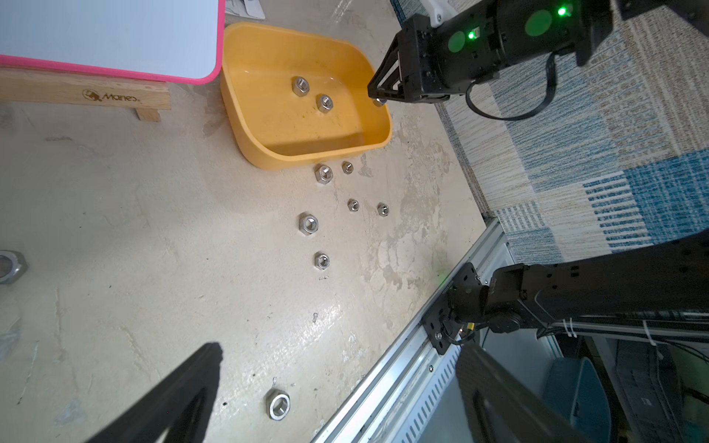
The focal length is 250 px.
**Question:** By how much should the gripper move forward to bring its tips level with the hex nut @ <301, 88>? Give it in cm.
**Answer:** ~36.0 centimeters.

**Question:** The hex nut @ <301, 88>: lateral and vertical shift needed to align the TCP? Give it in cm.
**Answer:** 6.4 centimeters left, 7.8 centimeters up.

